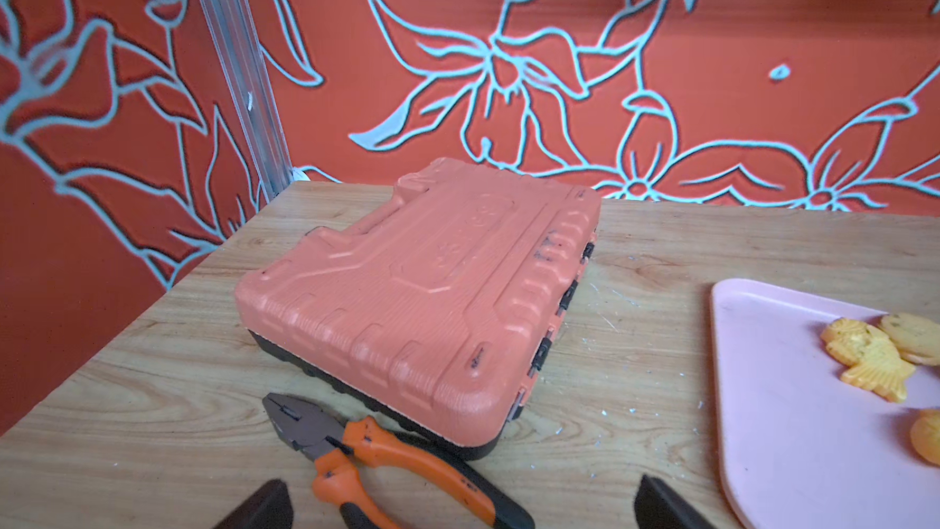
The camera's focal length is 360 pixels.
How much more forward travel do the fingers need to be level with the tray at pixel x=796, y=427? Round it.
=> around 0.09 metres
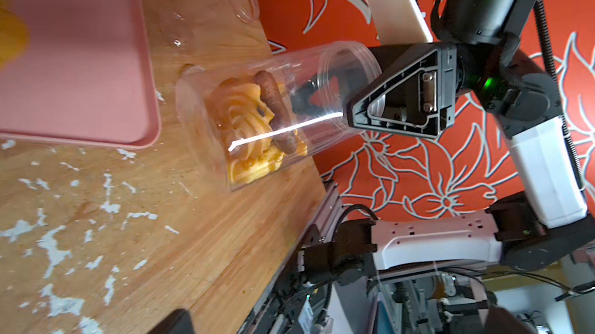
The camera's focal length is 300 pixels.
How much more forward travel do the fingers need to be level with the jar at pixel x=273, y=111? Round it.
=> around 0.10 metres
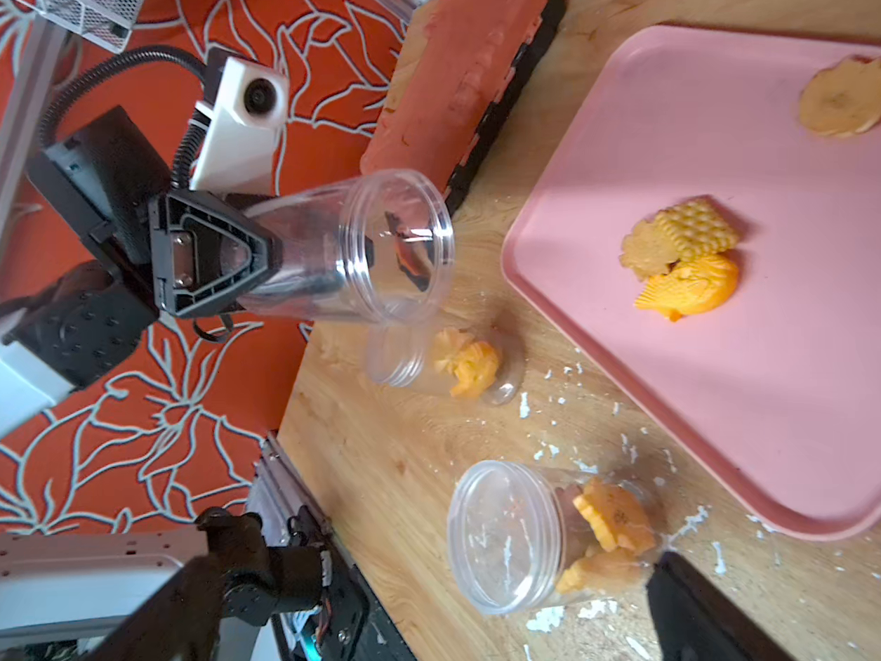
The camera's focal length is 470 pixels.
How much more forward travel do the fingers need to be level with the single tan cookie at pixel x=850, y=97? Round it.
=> around 0.21 metres
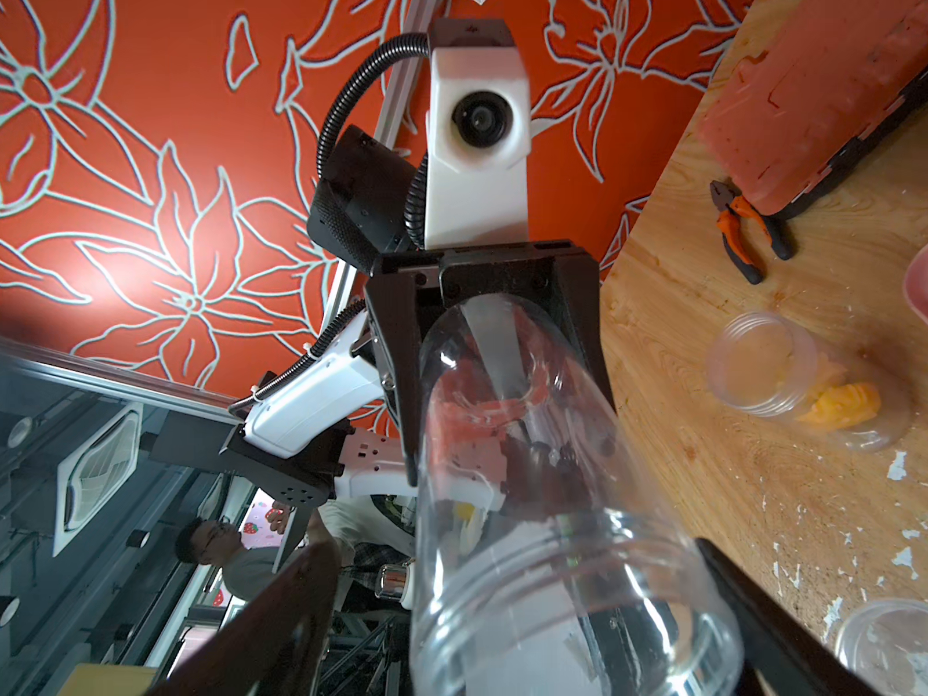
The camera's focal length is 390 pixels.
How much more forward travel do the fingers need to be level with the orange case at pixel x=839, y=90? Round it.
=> around 0.32 metres
